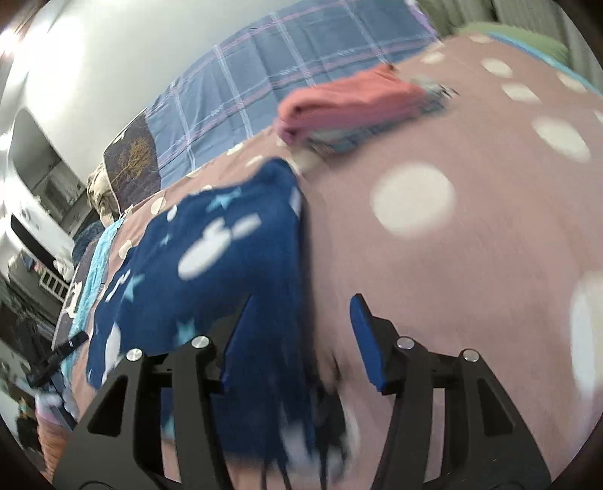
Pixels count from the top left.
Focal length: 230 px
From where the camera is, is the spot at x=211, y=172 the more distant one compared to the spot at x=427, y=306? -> Yep.
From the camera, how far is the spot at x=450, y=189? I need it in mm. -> About 152 mm.
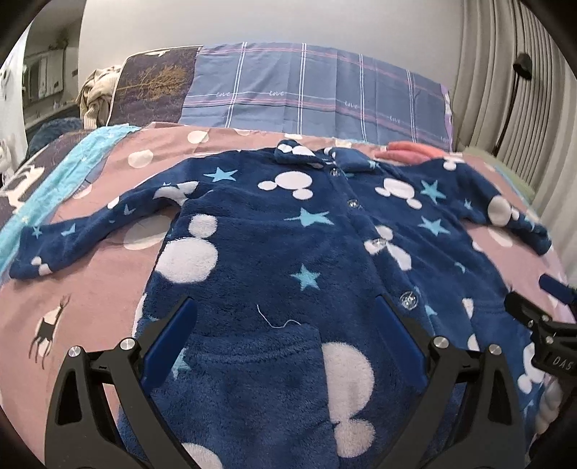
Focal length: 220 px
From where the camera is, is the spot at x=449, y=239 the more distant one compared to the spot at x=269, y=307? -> Yep.
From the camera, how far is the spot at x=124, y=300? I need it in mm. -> About 164 mm.
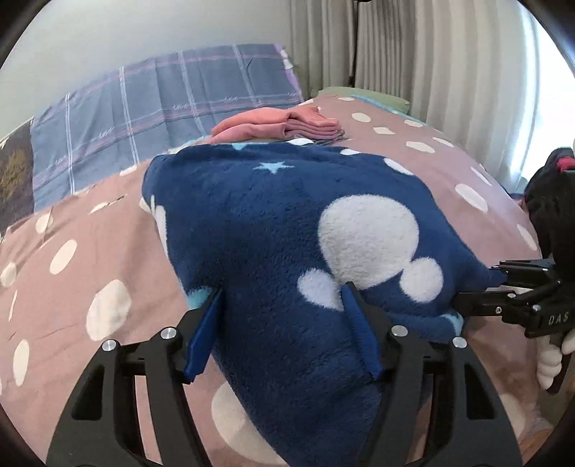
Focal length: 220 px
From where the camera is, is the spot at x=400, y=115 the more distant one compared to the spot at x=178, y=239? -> Yep.
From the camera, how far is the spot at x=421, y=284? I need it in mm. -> About 109 mm.
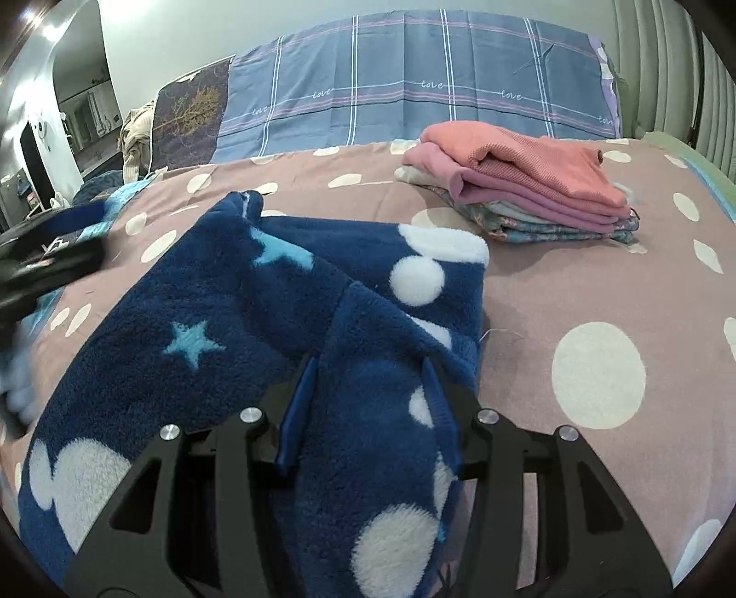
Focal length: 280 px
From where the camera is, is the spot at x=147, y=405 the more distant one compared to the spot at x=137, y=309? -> Nope.
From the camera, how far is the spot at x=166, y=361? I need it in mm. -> About 98 mm.
